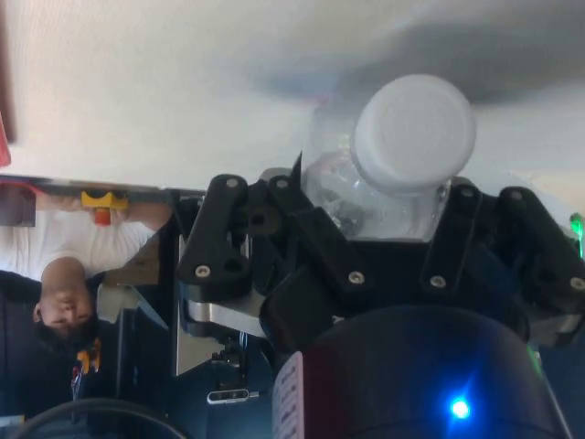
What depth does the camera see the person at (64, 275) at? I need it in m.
1.912 meters
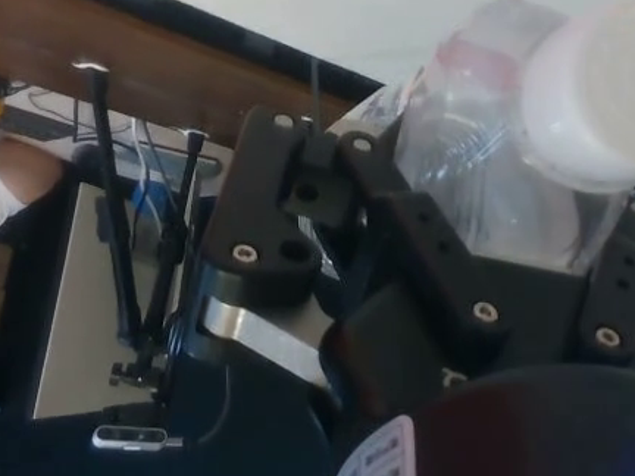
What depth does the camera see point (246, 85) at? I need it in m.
1.038 meters
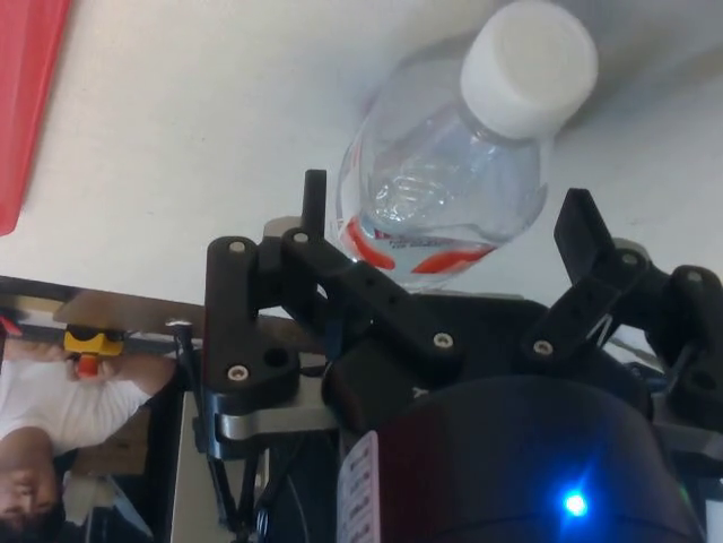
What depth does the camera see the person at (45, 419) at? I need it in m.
1.876 meters
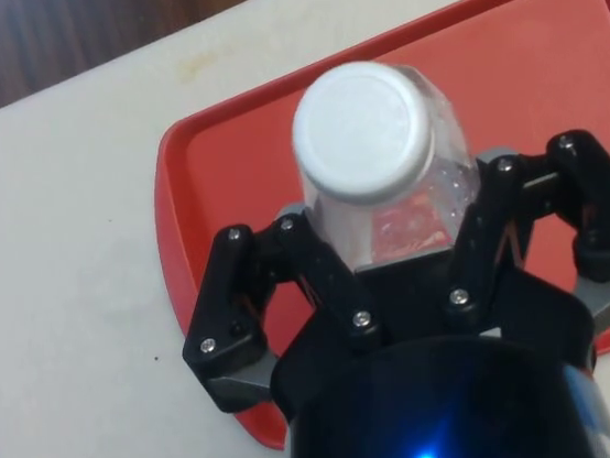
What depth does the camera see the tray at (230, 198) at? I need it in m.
0.519 meters
